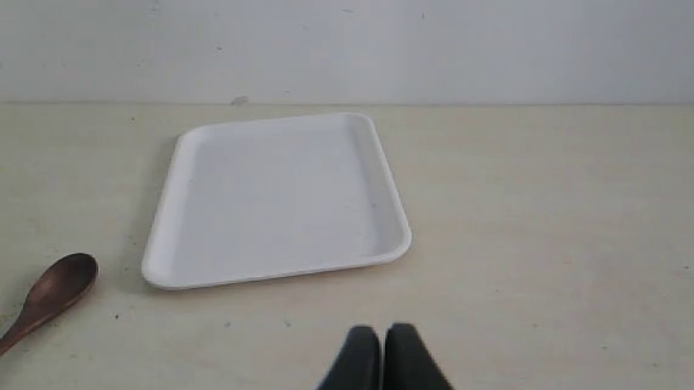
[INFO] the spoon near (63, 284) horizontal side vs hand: left
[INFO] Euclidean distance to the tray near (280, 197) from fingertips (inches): 16
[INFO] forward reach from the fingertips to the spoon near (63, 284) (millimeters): 271
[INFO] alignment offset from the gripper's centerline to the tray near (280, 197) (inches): 3 left, then 4 down
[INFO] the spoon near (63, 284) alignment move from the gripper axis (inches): 9 left, then 5 down
